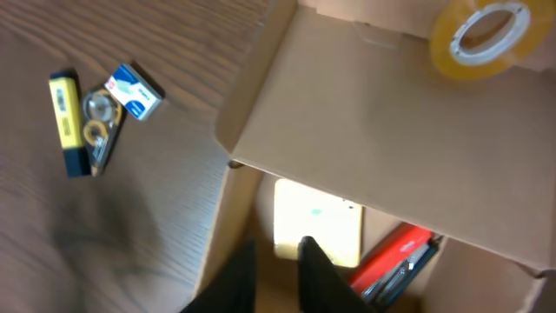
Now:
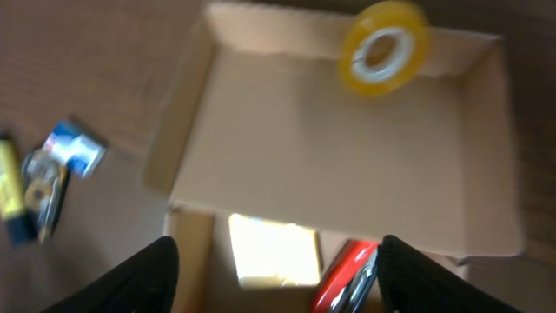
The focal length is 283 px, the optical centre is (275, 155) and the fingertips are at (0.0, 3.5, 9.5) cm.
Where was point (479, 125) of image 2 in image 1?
out of view
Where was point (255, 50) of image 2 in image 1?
[337, 16]
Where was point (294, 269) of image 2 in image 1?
[332, 245]
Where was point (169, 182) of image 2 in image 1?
[234, 136]
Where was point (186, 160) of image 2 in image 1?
[252, 117]
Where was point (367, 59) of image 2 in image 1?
[467, 38]
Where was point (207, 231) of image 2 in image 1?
[253, 190]
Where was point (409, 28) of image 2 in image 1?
[531, 4]
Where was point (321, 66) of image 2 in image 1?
[407, 42]
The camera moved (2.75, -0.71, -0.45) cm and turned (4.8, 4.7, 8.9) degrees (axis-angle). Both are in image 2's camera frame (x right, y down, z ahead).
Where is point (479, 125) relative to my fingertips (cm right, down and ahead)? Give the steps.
Same point in image 1: out of view, so can't triangulate
Estimated depth ~ 17.3 cm
Right of the camera ~ 12.7 cm
Down from the camera ~ -1.8 cm
Offset = (right, down, depth) - fingertips = (12.7, -1.8, 17.3) - (0.0, 3.5, 9.5) = (12.7, -5.3, 7.8) cm
Would closing now pinch that exact spot? no
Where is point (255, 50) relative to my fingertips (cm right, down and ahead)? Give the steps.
Same point in image 1: (337, 16)
Lens distortion: small
Corrected for the turn = (337, 16) rotated by (-4.8, -4.7, -8.9) degrees = (292, 40)
Parallax in x = 292 - 255 = 37 px
Pixels from centre = 292 - 275 = 17 px
Depth = (focal length * move right - pixels from centre * move ahead) / parallax = (283 * 2.75 - 17 * (-0.45)) / 37 = (778.25 - (-7.65)) / 37 = 785.9 / 37 = 21.2 cm
Right of the camera = (x - centre x) * depth / focal length = (255 - 275) * 21.2 / 283 = -1.5 cm
Down from the camera = (y - centre y) * depth / focal length = (50 - 155) * 21.2 / 283 = -7.9 cm
Offset = (right, down, depth) - fingertips = (-1.5, -7.9, 21.2) - (0.0, 3.5, 9.5) = (-1.5, -11.4, 11.7) cm
Would closing now pinch that exact spot? no
